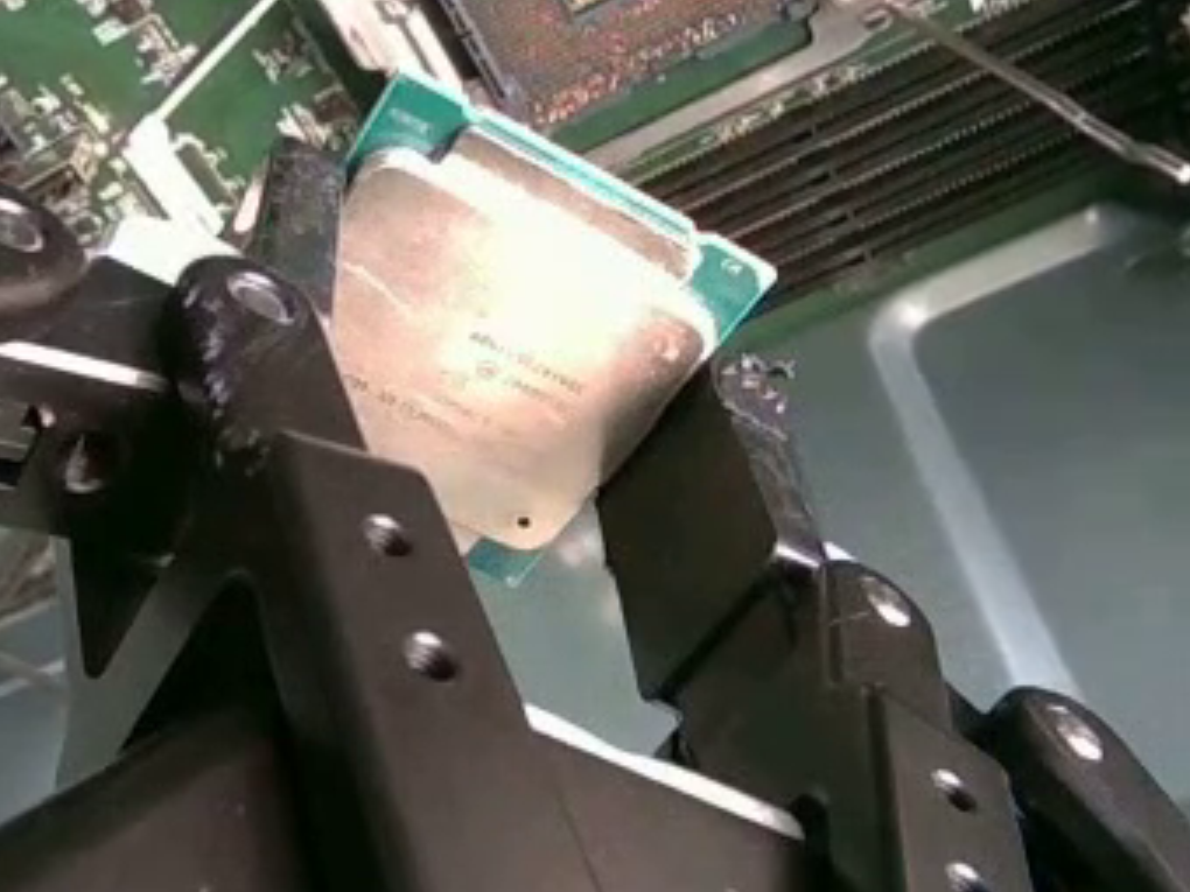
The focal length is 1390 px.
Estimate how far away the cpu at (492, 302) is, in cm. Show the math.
Actual span: about 4.3 cm
Endpoints: (339, 171), (645, 433)
Span in the image = sqrt((645 - 339)^2 + (433 - 171)^2) = 403 px
Depth = focal length * actual span / span in the image = 1390 * 4.3 / 403 = 14.8 cm
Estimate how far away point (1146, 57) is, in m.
0.250
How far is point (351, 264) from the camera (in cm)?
14.2
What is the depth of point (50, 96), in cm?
26.1
